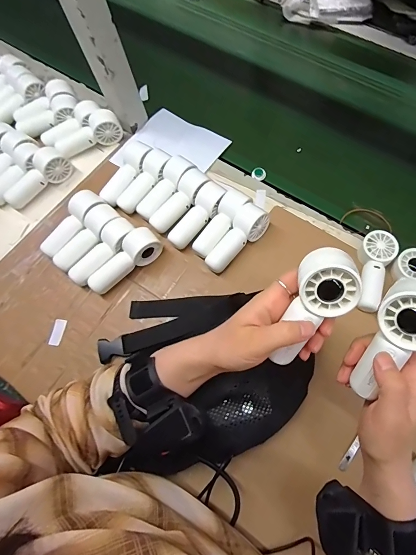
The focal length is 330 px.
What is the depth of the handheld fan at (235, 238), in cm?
48.0
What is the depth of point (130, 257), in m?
0.451
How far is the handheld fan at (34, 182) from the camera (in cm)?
52.5
